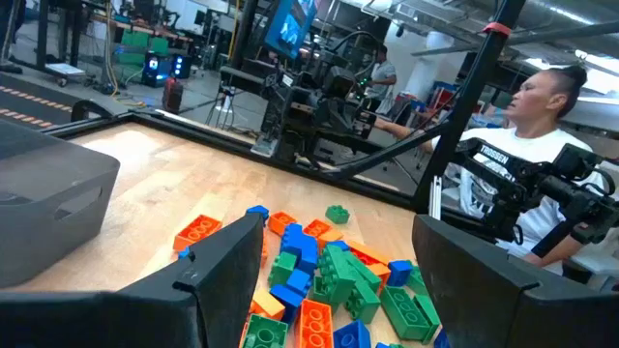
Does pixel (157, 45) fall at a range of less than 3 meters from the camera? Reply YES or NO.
NO
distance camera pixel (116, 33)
roughly 3.92 meters
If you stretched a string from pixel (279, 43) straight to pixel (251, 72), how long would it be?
roughly 0.18 meters
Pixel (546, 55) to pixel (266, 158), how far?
roughly 5.59 meters
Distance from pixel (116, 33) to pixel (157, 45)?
roughly 0.49 meters
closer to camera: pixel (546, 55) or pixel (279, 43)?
pixel (279, 43)
